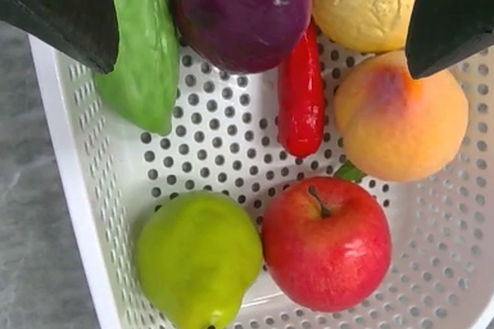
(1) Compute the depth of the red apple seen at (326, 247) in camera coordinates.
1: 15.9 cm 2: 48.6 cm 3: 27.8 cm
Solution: 3
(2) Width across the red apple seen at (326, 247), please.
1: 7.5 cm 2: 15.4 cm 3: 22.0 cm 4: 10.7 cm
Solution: 1
